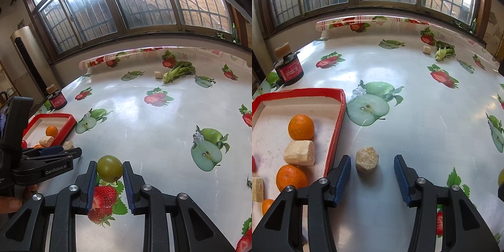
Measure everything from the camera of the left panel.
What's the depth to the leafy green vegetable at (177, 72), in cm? ~30.9 cm
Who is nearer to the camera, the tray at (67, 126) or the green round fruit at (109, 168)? the green round fruit
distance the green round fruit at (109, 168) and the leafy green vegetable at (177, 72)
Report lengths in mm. ~374 mm
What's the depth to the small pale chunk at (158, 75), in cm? ~33.9 cm
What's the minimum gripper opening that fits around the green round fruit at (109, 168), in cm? ~2.6 cm
